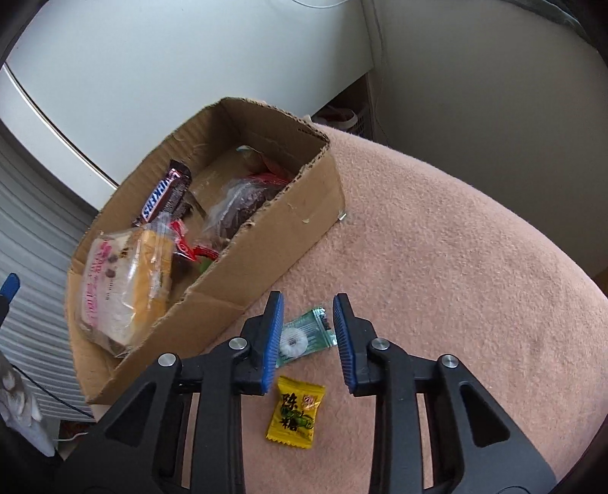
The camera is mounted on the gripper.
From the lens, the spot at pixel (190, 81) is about 23.2 cm away.
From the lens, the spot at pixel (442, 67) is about 35.0 cm away.
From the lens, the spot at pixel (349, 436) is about 9.9 cm away.
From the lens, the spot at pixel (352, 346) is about 7.9 cm away.
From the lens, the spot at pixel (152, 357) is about 10.1 cm away.
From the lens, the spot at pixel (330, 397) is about 11.3 cm away.
